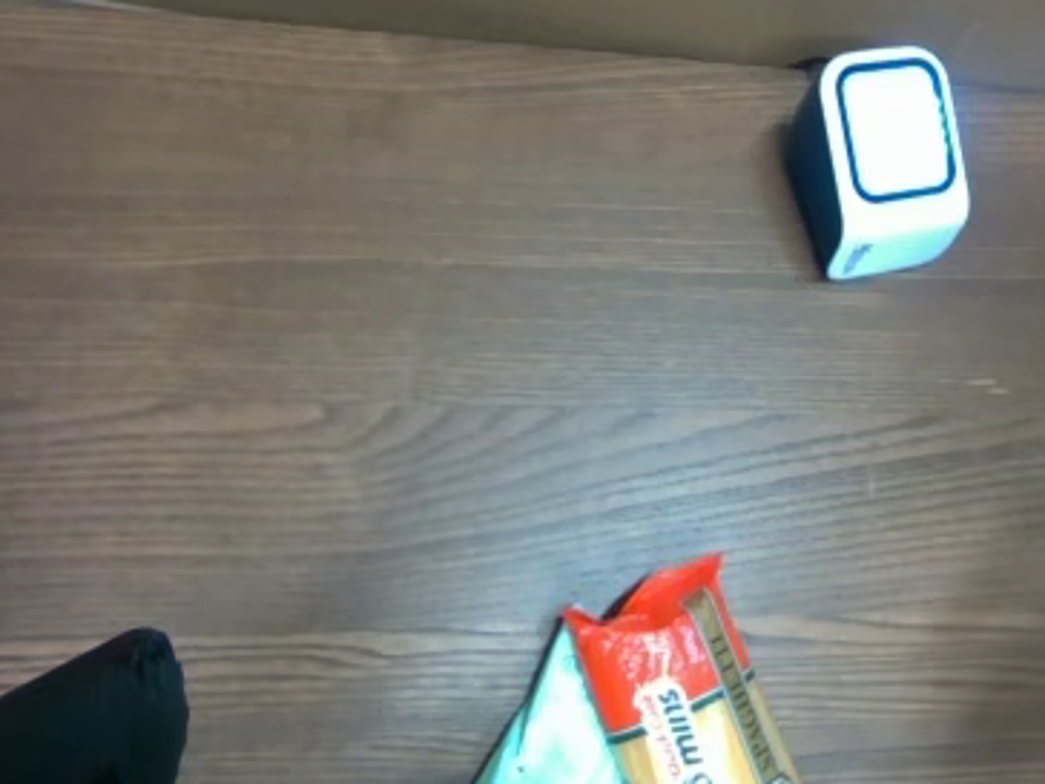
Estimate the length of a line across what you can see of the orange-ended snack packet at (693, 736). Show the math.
Physical span ≈ 8.1 cm
Endpoints: (620, 764), (765, 710)
Span in the image = √((765 - 620)² + (764 - 710)²) = 155 px
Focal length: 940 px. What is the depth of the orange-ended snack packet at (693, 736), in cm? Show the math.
Depth = focal length · physical span / span in the image = 940 · 8.1 / 155 = 49.1 cm
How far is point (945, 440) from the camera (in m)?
0.590
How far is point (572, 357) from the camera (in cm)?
55.9
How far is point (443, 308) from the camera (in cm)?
55.3
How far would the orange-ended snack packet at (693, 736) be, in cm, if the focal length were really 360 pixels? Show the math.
Depth = focal length · physical span / span in the image = 360 · 8.1 / 155 = 18.8 cm
